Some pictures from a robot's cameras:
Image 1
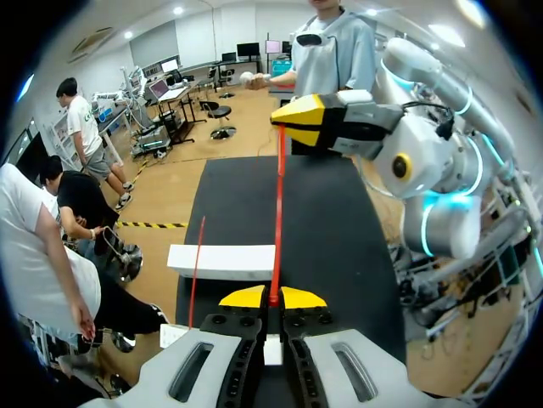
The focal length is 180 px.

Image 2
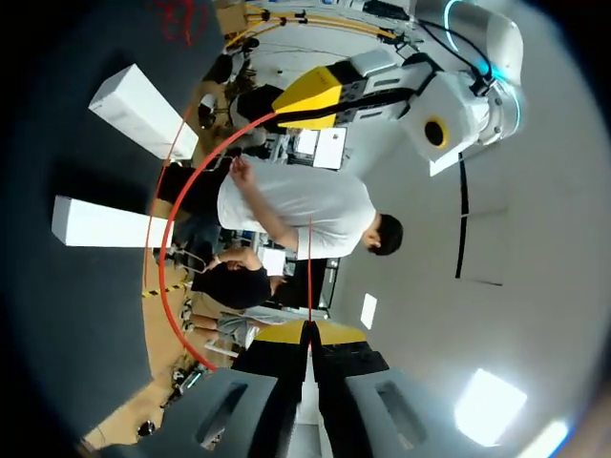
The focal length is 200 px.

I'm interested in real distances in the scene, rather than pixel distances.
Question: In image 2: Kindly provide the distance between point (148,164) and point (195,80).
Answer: 11.6 inches

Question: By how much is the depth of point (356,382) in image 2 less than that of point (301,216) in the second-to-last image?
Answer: 21.9 inches

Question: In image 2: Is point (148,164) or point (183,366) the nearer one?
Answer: Point (148,164)

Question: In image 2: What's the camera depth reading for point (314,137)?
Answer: 94.4 inches

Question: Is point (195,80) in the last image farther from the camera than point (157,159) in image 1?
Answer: No

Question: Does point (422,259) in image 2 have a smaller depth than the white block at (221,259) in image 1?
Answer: No

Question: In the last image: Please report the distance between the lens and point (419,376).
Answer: 59.1 inches

